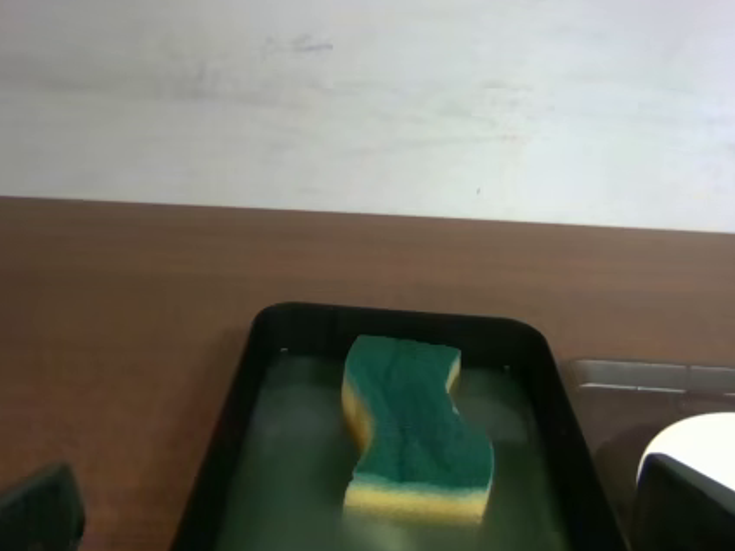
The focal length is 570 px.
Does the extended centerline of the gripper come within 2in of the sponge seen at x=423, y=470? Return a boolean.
False
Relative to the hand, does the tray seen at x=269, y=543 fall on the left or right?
Left.
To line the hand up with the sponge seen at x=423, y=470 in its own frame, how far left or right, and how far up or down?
Right: 3.1cm / down: 12.9cm.
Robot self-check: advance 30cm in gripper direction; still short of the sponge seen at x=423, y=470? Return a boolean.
False
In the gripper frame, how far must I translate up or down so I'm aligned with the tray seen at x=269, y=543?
Down: 14.8cm.
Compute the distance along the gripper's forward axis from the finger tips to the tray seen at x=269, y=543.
11.2cm.
